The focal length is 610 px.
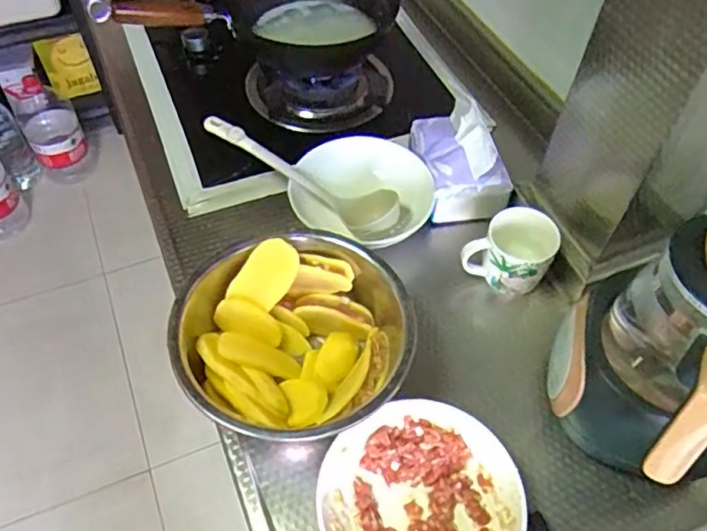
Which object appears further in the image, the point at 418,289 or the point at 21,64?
the point at 21,64

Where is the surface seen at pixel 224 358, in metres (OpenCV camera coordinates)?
(-0.129, 0.093, 0.609)

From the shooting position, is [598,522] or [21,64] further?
[21,64]

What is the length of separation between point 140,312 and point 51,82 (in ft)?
2.571

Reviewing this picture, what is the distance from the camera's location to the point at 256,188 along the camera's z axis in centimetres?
80.8

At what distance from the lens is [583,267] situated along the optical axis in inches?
28.01

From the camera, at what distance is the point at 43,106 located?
177.1 cm

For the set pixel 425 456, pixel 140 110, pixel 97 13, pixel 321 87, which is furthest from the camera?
pixel 140 110

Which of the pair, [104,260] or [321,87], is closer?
[321,87]

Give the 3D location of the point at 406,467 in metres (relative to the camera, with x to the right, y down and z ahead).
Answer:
(0.050, 0.192, 0.578)

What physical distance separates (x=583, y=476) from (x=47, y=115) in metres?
1.747

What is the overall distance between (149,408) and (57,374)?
264 mm

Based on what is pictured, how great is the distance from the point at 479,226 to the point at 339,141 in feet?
0.696

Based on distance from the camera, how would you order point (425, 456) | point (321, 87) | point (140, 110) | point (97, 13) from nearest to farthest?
point (425, 456) → point (97, 13) → point (321, 87) → point (140, 110)

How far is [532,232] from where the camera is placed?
698 mm

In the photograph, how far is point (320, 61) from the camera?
2.699 feet

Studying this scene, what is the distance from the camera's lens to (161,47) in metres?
0.918

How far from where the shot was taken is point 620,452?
56.0cm

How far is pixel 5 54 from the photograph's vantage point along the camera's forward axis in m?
1.661

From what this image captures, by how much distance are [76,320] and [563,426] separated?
4.448 ft

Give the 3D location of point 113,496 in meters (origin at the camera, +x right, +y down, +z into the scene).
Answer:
(-0.522, 0.502, 1.319)

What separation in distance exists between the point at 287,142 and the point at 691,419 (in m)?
0.632

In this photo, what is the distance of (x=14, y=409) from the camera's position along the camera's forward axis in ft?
4.708
